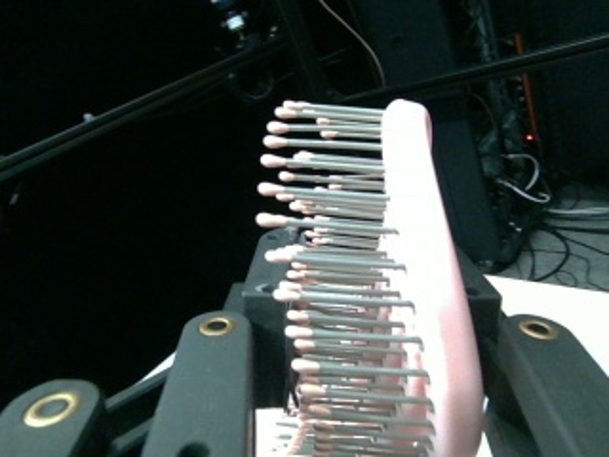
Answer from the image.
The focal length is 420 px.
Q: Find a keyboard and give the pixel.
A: Not found
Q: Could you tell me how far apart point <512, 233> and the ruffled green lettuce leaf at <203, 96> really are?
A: Not in this picture
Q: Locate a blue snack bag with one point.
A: Not visible
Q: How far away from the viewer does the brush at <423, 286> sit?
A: About 6.6 cm
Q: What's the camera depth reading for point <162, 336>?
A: About 111.8 cm
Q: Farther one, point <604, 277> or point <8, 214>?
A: Point <604, 277>
